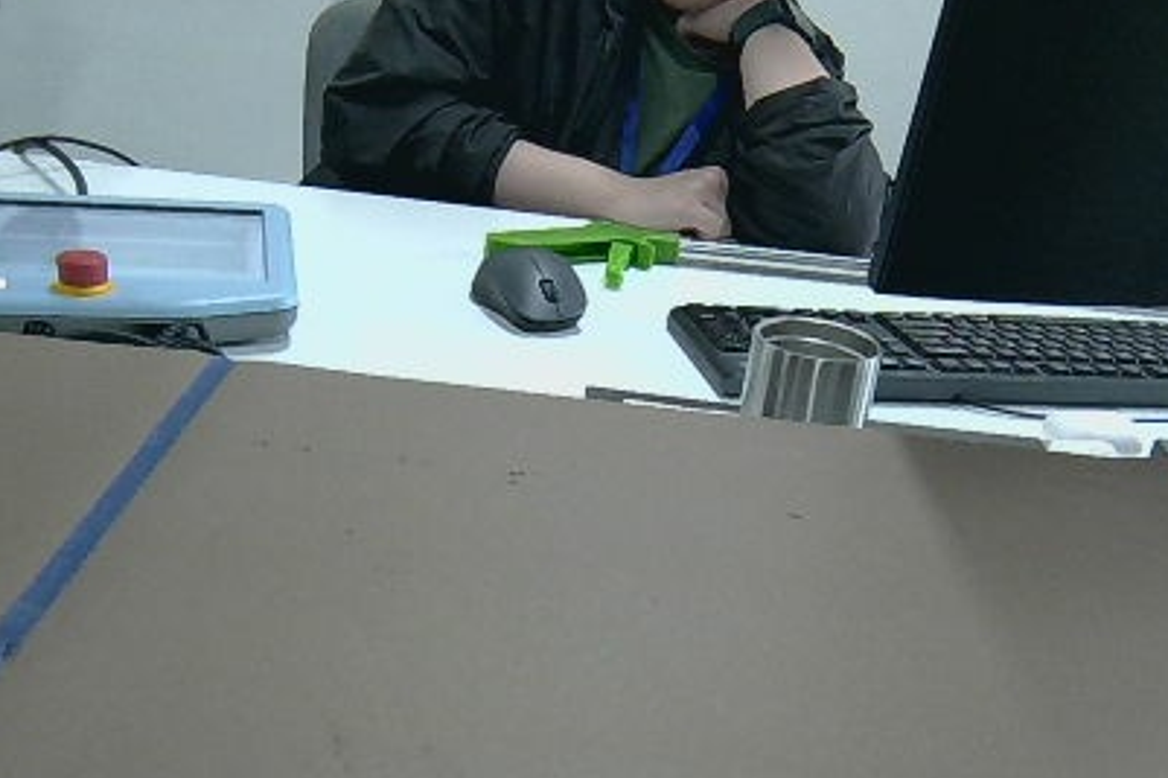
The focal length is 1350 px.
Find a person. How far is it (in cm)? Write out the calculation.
Position in the image: (601, 68)
Edge pixels: (336, 74), (843, 74)
Apparent size = 843 - 336 = 507 px
Physical size ≈ 46.4 cm
Distance from the camera = focal length · physical size / apparent size = 1350 · 46.4 / 507 = 123.6 cm
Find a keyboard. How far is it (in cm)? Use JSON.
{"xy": [977, 351], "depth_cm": 93.5}
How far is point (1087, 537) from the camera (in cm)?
49.7
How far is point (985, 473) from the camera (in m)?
0.54
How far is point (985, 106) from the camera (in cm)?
57.3
